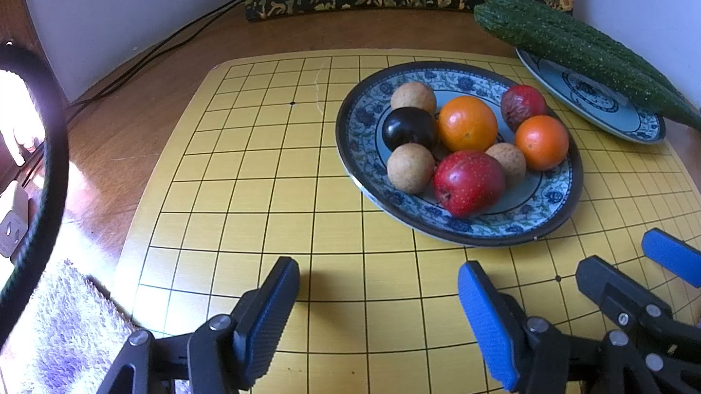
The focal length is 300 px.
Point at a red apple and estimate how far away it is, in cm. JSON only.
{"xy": [469, 180], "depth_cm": 11.8}
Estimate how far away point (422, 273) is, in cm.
12.6
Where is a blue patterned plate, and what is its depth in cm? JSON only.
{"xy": [536, 204], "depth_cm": 14.1}
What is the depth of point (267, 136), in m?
0.176
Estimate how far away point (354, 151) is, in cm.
15.4
